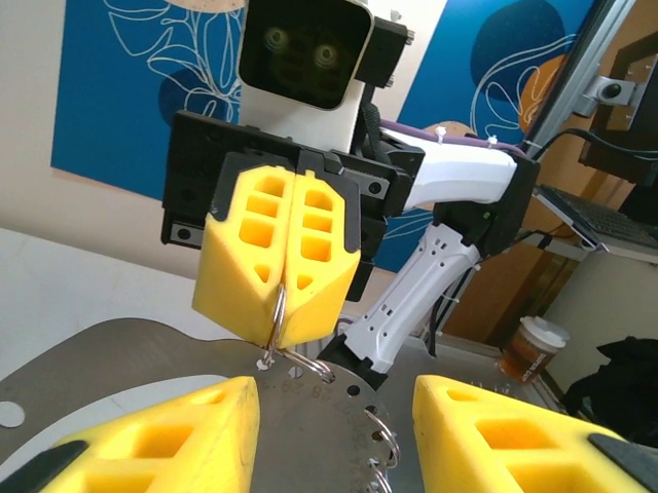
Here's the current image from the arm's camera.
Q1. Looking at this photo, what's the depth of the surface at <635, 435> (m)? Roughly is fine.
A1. Looks like 1.47 m.

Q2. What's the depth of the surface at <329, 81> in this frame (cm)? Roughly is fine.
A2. I'd say 15 cm.

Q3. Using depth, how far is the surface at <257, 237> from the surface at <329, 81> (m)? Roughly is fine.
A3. Best guess: 0.07 m.

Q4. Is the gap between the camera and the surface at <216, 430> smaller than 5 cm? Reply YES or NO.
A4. NO

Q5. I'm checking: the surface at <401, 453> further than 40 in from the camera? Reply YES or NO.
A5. NO

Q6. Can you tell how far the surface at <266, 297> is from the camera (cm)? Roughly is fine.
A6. The depth is 11 cm.

